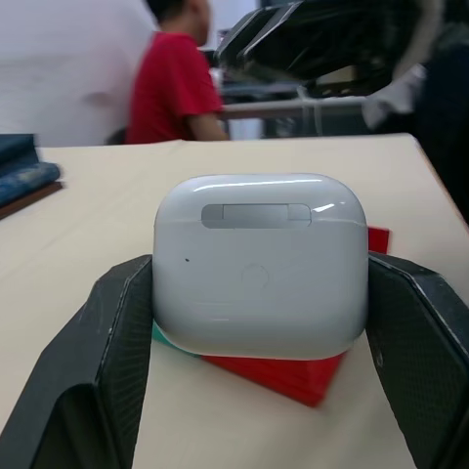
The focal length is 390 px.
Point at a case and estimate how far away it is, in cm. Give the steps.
Location: (259, 264)
Opposite edges: (152, 267), (367, 267)
Size in the image = 367 - 152 = 215 px
Real size ≈ 5.0 cm
Depth = focal length * real size / size in the image = 390 * 5.0 / 215 = 9.1 cm
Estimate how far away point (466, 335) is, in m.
0.061
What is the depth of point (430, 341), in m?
0.065
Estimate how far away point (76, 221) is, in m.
0.474
